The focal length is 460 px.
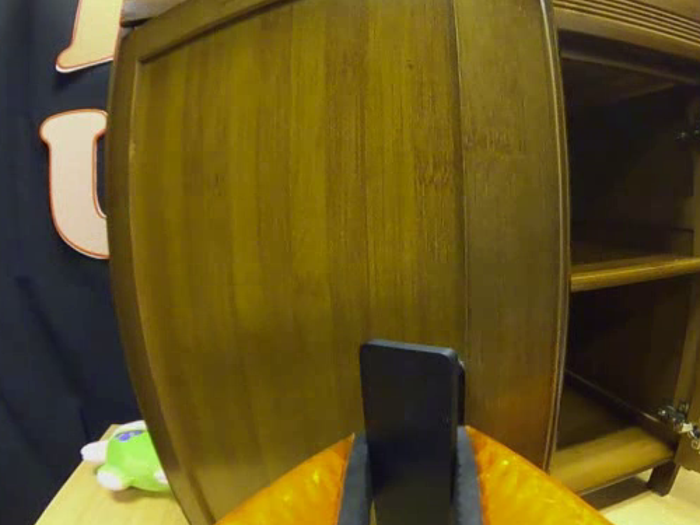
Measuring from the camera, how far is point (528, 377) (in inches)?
5.48

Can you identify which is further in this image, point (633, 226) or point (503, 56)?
point (633, 226)

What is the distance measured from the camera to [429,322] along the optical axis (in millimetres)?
163

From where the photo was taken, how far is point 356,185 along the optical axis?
0.565 feet

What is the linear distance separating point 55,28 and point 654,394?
1.317m

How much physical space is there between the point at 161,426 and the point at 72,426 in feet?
2.599

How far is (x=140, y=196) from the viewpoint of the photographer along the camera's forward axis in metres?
0.264

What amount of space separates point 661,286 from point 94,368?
40.80 inches

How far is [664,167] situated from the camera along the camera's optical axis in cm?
42.5

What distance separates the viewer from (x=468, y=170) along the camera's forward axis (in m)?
0.145

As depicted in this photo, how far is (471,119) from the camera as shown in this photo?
140mm

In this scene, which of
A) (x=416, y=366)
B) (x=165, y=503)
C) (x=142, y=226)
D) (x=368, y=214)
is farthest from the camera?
(x=165, y=503)

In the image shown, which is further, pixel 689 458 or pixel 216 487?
pixel 689 458

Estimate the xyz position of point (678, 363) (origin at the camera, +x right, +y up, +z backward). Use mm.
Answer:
(394, -149, -427)

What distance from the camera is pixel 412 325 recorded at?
167mm

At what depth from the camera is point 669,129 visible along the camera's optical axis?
1.314ft

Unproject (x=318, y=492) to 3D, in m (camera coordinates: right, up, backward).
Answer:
(-0.010, -0.070, -0.106)

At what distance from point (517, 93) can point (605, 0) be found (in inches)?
12.74

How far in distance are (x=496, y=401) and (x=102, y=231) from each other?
82.0cm

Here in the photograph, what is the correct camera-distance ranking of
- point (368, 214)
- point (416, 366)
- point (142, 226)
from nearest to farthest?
point (416, 366), point (368, 214), point (142, 226)

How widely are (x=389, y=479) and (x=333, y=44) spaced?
18.9 cm

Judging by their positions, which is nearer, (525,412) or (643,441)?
(525,412)

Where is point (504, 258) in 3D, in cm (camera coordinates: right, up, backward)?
(5.1, 0.1, -14.2)
